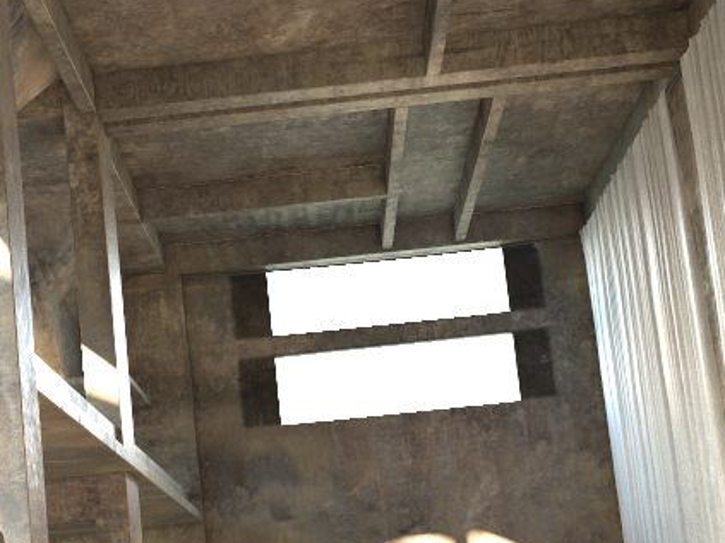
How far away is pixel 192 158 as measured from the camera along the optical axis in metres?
24.8

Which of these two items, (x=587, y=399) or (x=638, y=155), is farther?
(x=587, y=399)

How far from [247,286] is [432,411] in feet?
14.5

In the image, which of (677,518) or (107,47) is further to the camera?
(677,518)

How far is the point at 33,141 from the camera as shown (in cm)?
2154

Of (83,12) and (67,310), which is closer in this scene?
(83,12)

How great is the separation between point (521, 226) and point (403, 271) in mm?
29392

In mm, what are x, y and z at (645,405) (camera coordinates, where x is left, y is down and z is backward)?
(-4671, 2226, -25081)

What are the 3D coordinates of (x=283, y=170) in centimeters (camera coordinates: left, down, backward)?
(135, -171, -2594)

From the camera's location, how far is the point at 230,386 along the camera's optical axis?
29.4 m

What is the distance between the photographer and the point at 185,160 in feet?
81.4

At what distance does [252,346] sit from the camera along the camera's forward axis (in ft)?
97.1

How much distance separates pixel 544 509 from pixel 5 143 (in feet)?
59.3

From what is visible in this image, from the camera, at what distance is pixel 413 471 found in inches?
1143

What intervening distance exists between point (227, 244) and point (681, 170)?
10.8 meters

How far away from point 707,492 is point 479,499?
8.19 meters

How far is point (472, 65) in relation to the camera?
2092 cm

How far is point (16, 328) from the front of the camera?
12.6 metres

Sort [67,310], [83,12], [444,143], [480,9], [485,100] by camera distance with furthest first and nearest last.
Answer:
1. [67,310]
2. [444,143]
3. [485,100]
4. [480,9]
5. [83,12]

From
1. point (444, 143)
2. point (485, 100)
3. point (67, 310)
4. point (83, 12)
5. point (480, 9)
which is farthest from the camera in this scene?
point (67, 310)

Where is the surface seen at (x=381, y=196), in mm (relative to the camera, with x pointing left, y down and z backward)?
(-313, -1275, -26155)

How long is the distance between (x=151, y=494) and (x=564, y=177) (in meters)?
10.3

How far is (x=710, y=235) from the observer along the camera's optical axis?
66.4 ft
